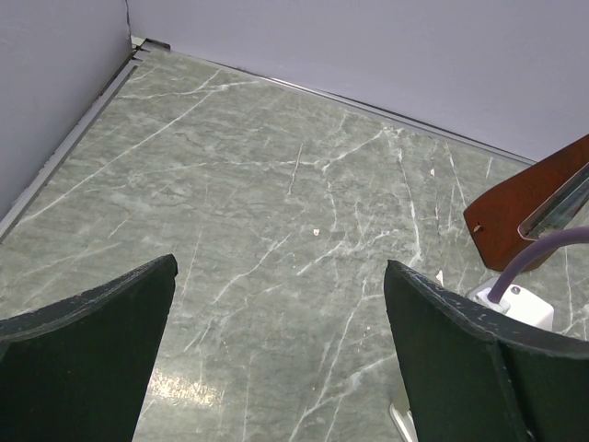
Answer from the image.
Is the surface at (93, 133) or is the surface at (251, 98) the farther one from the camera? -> The surface at (251, 98), it's more distant.
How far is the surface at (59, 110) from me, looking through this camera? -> Estimated at 47.3 cm.
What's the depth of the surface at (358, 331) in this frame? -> I'd say 41.0 cm.
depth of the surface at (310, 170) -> About 52.9 cm.
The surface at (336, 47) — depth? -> Approximately 59.0 cm.
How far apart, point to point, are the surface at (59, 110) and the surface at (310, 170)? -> I get 34.8 cm.
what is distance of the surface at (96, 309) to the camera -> It's 9.0 cm away.
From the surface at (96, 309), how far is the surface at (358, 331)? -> My estimate is 35.8 cm.
